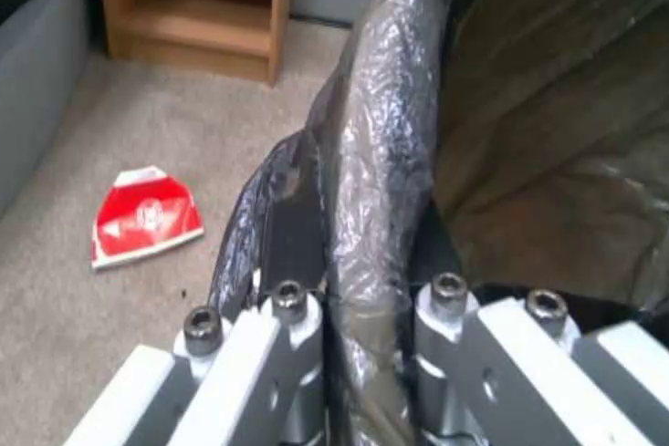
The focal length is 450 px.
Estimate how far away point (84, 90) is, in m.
0.932
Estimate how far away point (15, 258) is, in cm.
63.6
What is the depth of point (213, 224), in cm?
73.8
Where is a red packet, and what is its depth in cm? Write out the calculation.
Pixel: (150, 214)
Opposite edges: (93, 226), (191, 196)
Size in the image = √((191 - 93)² + (226 - 196)²) = 102 px
Real size ≈ 14.7 cm
Distance = focal length × real size / size in the image = 450 × 14.7 / 102 = 64.9 cm
